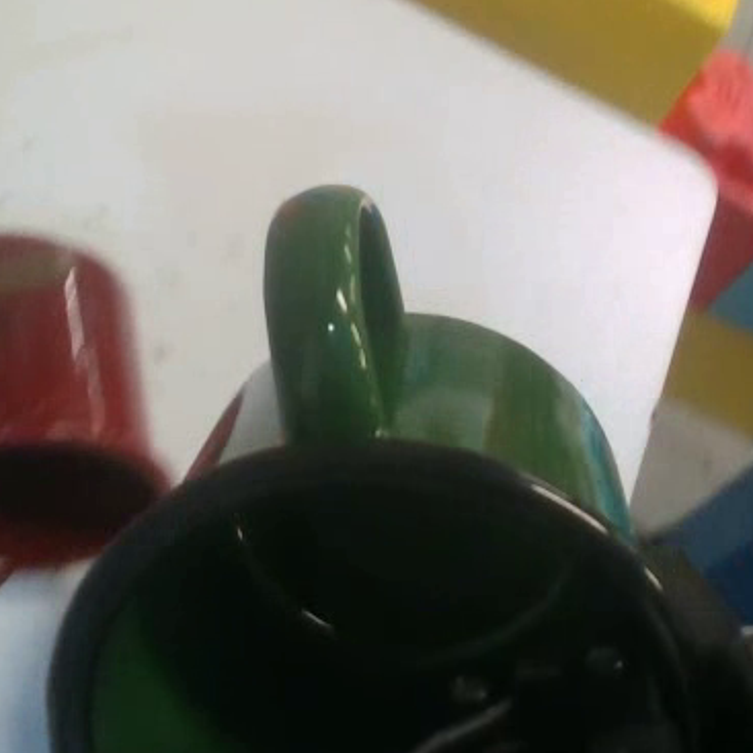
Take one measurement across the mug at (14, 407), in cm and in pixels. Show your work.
Actual span ~ 12.1 cm
Edges: (8, 573), (22, 237)
Span in pixels = sqrt((22 - 8)**2 + (573 - 237)**2) = 336 px
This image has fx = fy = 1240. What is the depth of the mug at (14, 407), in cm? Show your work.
Distance from the camera = focal length * actual span / span in pixels = 1240 * 12.1 / 336 = 44.7 cm
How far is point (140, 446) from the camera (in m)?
0.404
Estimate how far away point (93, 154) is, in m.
0.601
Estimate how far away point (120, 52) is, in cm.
63.6
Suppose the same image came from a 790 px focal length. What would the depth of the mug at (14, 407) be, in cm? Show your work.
Distance from the camera = focal length * actual span / span in pixels = 790 * 12.1 / 336 = 28.4 cm
